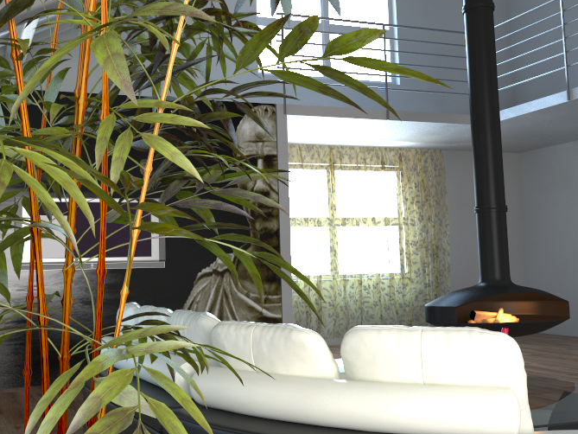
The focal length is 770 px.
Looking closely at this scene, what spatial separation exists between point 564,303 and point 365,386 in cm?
458

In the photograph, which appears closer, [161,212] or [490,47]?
[161,212]

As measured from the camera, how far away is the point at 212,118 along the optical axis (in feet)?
4.21

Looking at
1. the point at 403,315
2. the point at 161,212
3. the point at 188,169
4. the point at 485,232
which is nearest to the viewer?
the point at 161,212

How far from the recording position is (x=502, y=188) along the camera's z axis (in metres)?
6.04

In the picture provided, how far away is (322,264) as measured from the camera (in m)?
14.6

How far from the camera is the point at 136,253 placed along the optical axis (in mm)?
6955

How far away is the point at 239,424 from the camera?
2.19 m

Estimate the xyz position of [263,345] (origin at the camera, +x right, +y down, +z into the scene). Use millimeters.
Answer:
(-77, 377, 2273)

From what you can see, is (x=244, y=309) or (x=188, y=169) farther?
(x=244, y=309)

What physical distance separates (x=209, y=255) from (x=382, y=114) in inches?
96.2

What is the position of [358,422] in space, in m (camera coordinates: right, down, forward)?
(0.18, 0.53, 2.01)

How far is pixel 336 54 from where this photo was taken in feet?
3.57

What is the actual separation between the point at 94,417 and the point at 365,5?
9.68m

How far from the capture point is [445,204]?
16.7 m

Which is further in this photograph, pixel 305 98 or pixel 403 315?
pixel 403 315

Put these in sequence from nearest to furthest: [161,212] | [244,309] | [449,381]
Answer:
[161,212] < [449,381] < [244,309]

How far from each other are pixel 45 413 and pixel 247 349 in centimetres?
106

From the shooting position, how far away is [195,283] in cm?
722

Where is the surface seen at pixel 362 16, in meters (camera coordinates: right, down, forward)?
(0.99, -2.70, 10.30)

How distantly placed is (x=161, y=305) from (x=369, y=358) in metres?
5.20

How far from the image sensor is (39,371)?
6.59 meters

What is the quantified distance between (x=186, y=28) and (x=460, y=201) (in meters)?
9.40
